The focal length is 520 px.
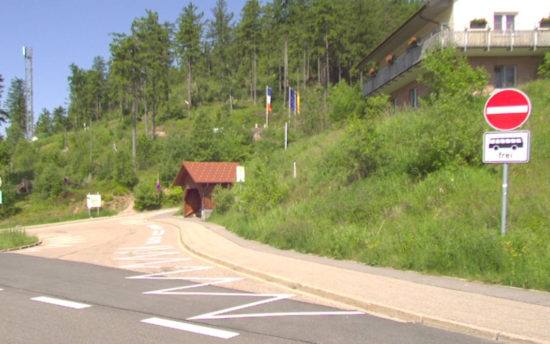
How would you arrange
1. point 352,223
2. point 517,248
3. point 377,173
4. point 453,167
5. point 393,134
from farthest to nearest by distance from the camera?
point 393,134 > point 377,173 > point 453,167 > point 352,223 > point 517,248

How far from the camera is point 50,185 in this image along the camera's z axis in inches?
2083

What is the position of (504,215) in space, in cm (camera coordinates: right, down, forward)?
(499, 95, 1202)

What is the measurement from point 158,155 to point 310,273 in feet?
201

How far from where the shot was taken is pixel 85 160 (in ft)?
230

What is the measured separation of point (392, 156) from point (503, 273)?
31.4 feet

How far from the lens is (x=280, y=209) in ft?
67.0

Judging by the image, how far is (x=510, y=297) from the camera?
7.51 meters

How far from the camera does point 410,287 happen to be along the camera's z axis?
849 cm

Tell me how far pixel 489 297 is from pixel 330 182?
14.1 meters

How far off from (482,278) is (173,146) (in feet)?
170

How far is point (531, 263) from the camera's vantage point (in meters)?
9.19

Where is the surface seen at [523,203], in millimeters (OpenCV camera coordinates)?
(5820, 754, 12995)

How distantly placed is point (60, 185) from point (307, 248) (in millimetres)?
46688

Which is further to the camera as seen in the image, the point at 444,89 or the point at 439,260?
the point at 444,89

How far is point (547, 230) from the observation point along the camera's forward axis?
10871 millimetres

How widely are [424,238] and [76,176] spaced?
170 feet

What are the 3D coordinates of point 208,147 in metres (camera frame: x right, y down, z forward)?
(-8.01, -2.79, 61.20)

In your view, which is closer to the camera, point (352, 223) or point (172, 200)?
point (352, 223)

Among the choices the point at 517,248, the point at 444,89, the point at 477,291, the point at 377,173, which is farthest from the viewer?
the point at 444,89

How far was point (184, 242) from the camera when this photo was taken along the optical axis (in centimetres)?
1960

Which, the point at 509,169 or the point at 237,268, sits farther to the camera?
the point at 509,169

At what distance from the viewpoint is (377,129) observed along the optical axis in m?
19.3
